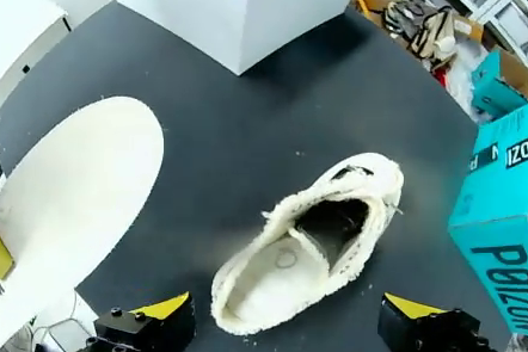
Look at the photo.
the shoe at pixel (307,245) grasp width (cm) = 8.5
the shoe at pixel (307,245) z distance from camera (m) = 0.200
